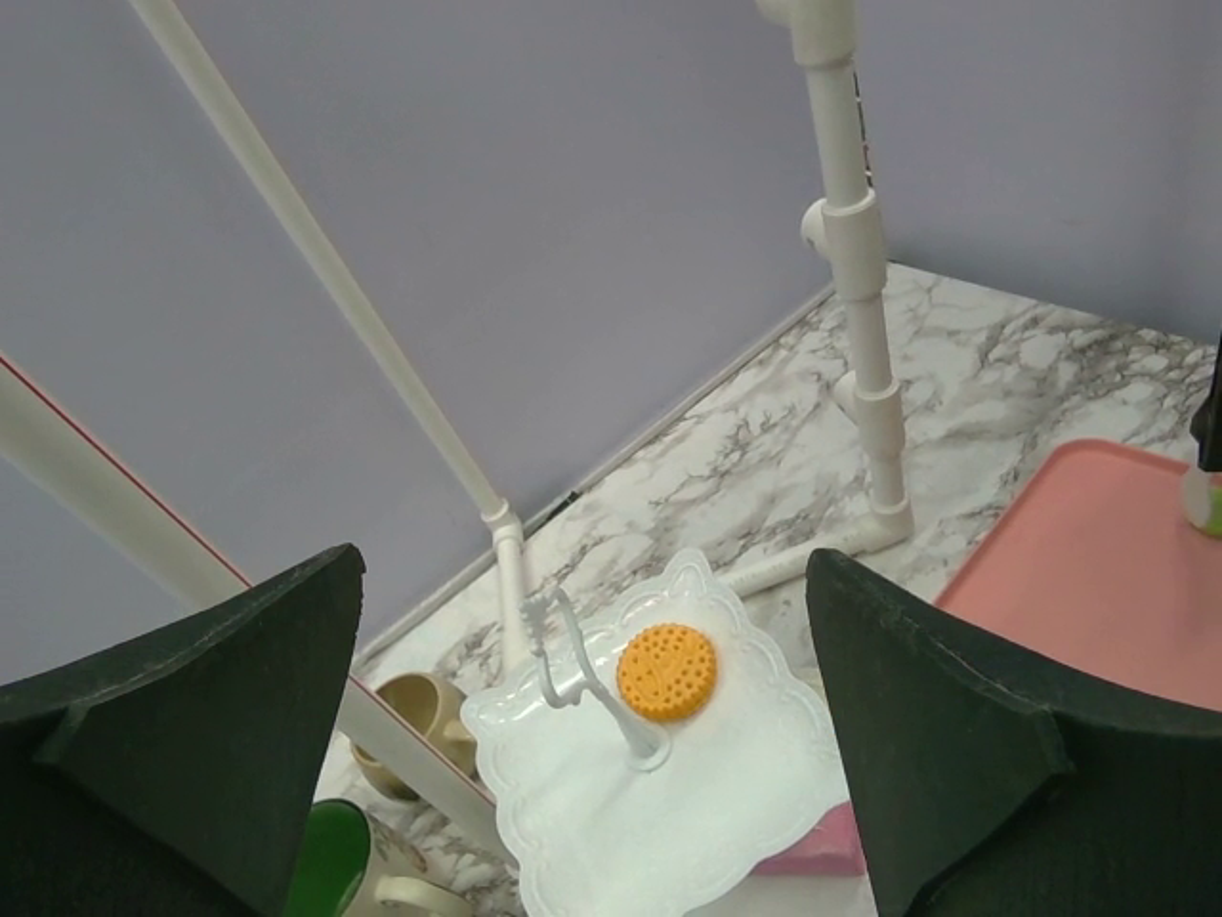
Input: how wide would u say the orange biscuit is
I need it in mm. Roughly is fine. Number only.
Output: 48
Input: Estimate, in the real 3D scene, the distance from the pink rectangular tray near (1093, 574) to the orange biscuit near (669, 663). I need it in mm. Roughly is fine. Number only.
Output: 415
